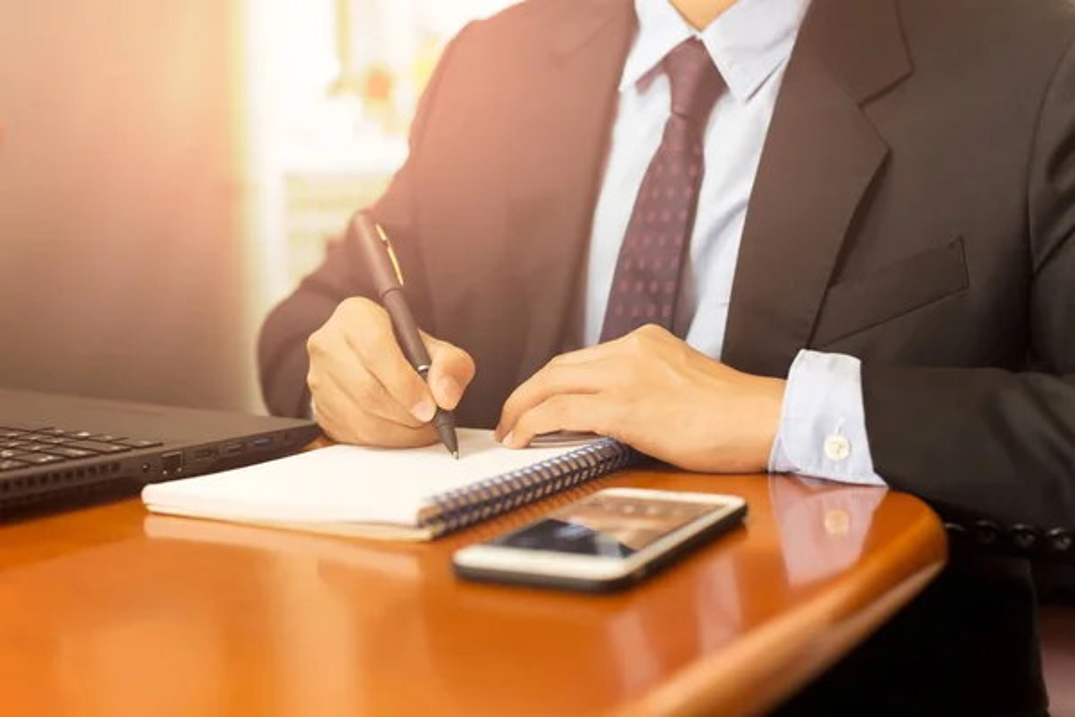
Input: Which is farther out, the shirt cuff near <825, 422> or the tie knot near <692, 81>?
[A] the shirt cuff
[B] the tie knot
Output: B
Input: Which is farther out, the spot at <56, 194> or the white smartphone near <602, 538>?
[A] the spot at <56, 194>
[B] the white smartphone near <602, 538>
Output: A
Input: Which is farther out, the suit sleeve near <337, 280> or the spiral notebook near <389, 486>?
[A] the suit sleeve
[B] the spiral notebook
Output: A
Input: Which is farther out, the spot at <158, 468> or the spot at <448, 316>?
[A] the spot at <158, 468>
[B] the spot at <448, 316>
Output: B
Input: how far is the suit sleeve near <337, 280> from the black pen near <398, 310> in real life
[A] 4.7 inches
[B] 13.6 inches
[C] 8.0 inches
Output: C
Input: How far off is the black pen near <398, 310> from whoever took this picture?
[A] 32.7 inches
[B] 22.7 inches
[C] 15.8 inches
Output: A
